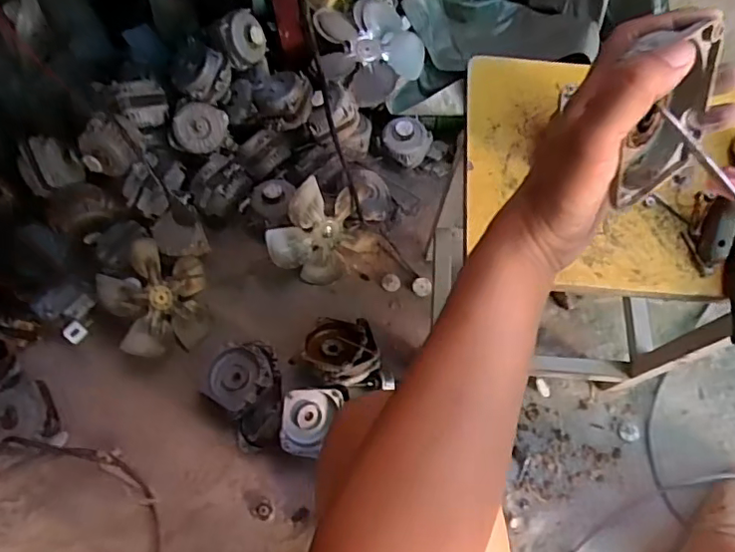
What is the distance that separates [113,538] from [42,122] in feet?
2.093

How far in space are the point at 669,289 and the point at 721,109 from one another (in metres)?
0.186

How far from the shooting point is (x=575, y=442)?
0.823 m

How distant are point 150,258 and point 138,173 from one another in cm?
12.9

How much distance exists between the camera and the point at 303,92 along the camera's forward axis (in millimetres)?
878

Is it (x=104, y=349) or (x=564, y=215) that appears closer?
(x=564, y=215)

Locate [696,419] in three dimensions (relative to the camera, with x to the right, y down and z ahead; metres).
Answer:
(0.505, 0.221, 0.851)

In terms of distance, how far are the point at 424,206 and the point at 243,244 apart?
0.325 meters

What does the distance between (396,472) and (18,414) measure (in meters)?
0.715

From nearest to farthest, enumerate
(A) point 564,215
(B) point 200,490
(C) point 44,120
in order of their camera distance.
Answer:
(A) point 564,215 → (B) point 200,490 → (C) point 44,120

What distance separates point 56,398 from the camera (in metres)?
0.814

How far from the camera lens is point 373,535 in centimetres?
25.8

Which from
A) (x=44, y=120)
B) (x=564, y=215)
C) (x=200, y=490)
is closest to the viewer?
(x=564, y=215)

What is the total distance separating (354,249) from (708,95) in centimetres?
65.3

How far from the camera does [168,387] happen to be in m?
0.844

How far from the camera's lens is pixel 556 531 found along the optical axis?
77.0cm

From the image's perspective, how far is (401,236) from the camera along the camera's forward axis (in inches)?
37.68

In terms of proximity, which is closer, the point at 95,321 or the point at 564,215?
the point at 564,215

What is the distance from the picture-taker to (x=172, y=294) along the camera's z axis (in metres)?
0.857

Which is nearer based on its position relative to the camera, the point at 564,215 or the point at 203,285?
the point at 564,215

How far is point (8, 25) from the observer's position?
2.984 ft

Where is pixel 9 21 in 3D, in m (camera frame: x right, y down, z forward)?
(-0.581, -0.413, 0.900)

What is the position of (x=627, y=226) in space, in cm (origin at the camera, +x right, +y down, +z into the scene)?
(22.6, -4.3, 48.1)
